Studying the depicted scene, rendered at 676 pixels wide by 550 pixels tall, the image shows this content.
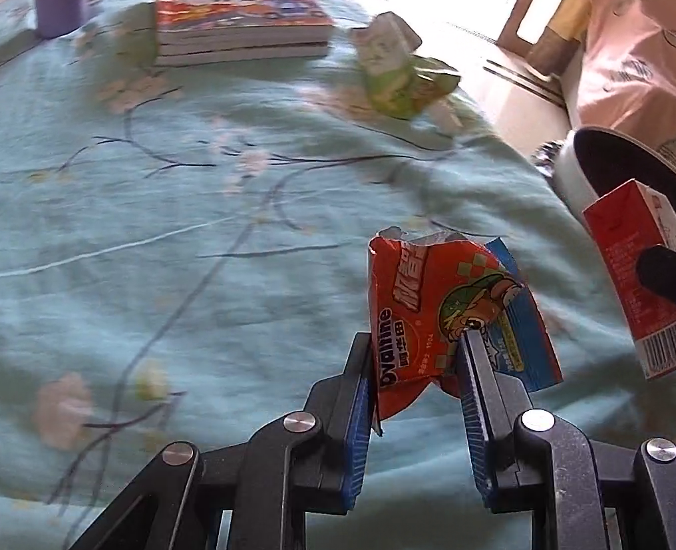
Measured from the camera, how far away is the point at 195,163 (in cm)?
22.8

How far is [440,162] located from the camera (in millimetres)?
269

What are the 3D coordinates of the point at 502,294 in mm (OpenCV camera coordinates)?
(48, 6, 115)

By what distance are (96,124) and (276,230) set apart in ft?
0.52

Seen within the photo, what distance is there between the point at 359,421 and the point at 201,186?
175 millimetres

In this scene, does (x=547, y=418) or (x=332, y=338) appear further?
(x=332, y=338)

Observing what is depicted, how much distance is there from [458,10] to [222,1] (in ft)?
7.94

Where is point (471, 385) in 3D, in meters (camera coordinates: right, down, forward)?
(0.030, 0.026, 0.089)

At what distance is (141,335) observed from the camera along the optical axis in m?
0.16

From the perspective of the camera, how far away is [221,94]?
271mm

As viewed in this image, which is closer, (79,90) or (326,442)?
(326,442)

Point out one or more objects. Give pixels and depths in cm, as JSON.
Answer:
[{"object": "crumpled orange snack wrapper", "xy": [438, 304], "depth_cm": 10.7}, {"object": "carton", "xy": [617, 236], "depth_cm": 14.4}, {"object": "green pouch", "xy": [404, 78], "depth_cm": 29.4}, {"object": "teal flowered tablecloth", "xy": [147, 216], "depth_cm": 20.1}, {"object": "bin", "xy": [651, 164], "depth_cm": 32.9}]

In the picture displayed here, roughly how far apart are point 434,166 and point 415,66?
98mm

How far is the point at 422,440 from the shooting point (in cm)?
15.7

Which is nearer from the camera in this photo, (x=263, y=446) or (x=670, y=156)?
(x=263, y=446)

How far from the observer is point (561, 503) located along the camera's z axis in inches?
2.04

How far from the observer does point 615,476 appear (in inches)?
2.28

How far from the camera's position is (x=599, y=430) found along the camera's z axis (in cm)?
16.0
